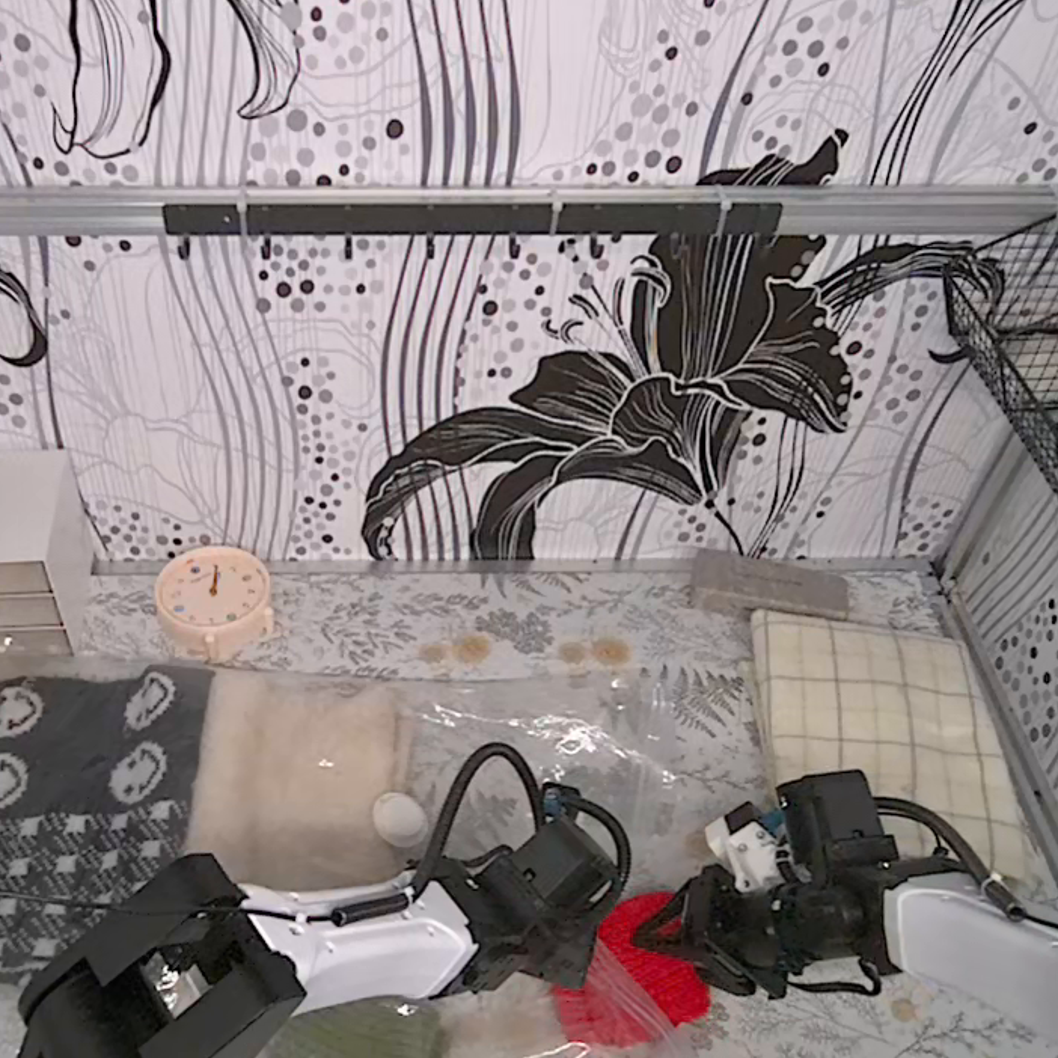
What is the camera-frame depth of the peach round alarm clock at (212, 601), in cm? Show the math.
Edges: (155, 601), (270, 601)
Actual size ≈ 12.2 cm
Size in pixels = 270 − 155 = 115 px
Focal length ≈ 1100 px
Depth = focal length × actual size / size in pixels = 1100 × 12.2 / 115 = 116.7 cm
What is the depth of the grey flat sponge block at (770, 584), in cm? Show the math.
Edges: (691, 575), (850, 592)
Actual size ≈ 17.0 cm
Size in pixels = √((850 − 691)² + (592 − 575)²) = 160 px
Depth = focal length × actual size / size in pixels = 1100 × 17.0 / 160 = 116.9 cm
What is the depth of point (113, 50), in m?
0.85
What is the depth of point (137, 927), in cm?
53.3
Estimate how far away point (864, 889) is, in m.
0.69
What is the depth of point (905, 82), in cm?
88.1
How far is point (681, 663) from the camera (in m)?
1.15
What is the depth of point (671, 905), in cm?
88.0
